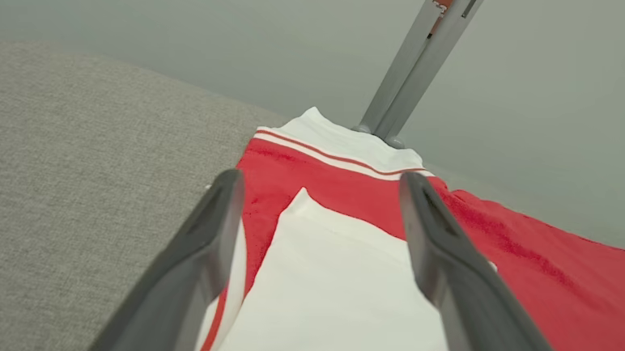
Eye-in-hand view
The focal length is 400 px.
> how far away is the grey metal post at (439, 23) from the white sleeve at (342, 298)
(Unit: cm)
roughly 51.7 centimeters
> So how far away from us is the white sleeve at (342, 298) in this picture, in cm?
20.8 centimeters or so.
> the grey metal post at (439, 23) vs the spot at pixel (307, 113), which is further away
The grey metal post at (439, 23) sits farther back.
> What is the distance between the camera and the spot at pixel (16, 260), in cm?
Maybe 16.6 centimeters.
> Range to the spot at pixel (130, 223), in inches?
The spot at pixel (130, 223) sits about 7.9 inches away.
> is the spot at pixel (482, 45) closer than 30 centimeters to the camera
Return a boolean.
false
